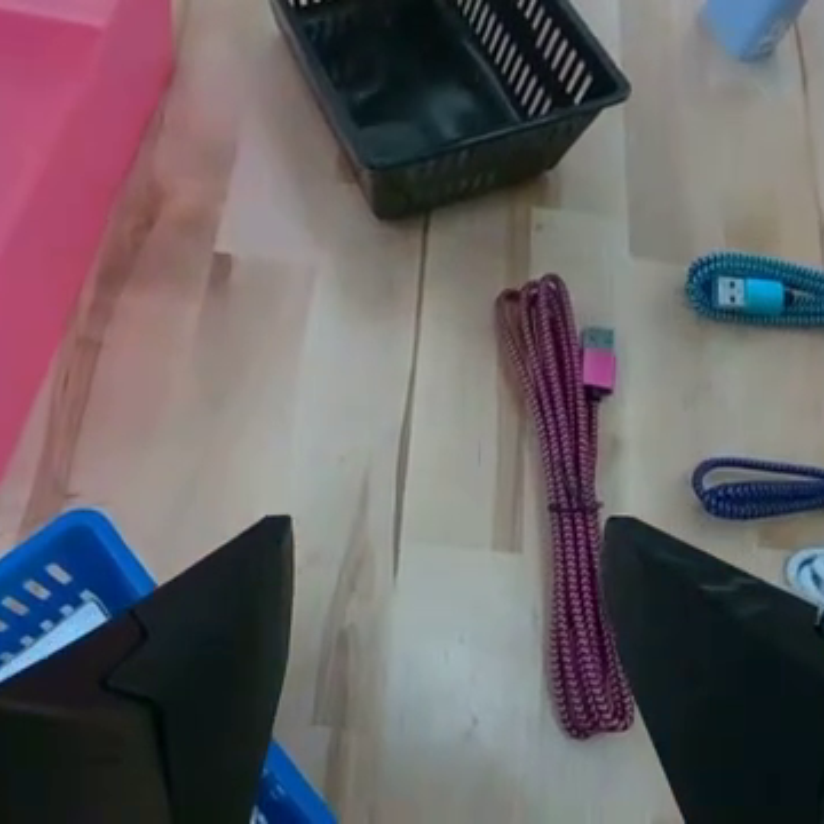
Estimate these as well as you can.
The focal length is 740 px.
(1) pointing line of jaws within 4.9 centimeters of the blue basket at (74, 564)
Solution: No
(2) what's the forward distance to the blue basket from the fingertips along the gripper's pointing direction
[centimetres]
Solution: 8.6 centimeters
